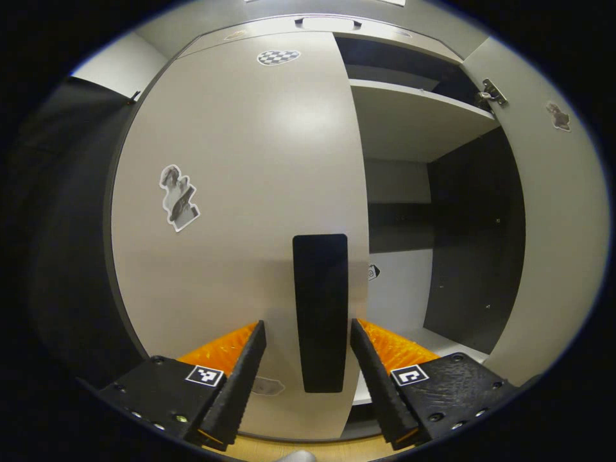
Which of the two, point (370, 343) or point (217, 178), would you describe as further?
point (217, 178)

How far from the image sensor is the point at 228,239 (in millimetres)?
150

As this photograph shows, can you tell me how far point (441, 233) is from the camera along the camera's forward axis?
37.3cm

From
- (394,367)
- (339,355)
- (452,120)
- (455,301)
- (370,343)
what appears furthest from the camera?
(455,301)

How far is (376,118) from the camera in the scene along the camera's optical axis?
0.229m

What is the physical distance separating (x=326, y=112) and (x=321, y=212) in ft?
0.333

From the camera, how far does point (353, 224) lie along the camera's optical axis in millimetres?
152

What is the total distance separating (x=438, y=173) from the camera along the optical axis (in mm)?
360

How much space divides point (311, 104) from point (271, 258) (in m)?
0.155

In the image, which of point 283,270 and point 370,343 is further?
point 283,270

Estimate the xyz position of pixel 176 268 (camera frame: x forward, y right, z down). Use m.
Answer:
(0.149, -0.114, 0.036)

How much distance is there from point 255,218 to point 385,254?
0.349 meters

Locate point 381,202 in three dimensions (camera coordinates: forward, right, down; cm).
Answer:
(41.8, 15.8, -7.0)

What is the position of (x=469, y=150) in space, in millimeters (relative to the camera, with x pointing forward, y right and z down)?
(244, 274, -159)

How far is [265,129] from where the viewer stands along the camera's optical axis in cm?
15.0

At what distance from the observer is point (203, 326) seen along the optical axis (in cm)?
15.0

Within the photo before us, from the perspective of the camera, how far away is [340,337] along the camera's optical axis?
136 mm

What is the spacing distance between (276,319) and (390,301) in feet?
1.194

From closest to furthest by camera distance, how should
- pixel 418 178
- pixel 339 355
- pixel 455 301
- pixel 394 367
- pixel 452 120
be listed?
pixel 394 367 < pixel 339 355 < pixel 452 120 < pixel 455 301 < pixel 418 178

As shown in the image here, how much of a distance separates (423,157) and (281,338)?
1.471 feet

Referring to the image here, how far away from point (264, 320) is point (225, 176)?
5.36 inches

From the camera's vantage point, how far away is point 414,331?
40.3 centimetres

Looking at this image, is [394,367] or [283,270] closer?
[394,367]
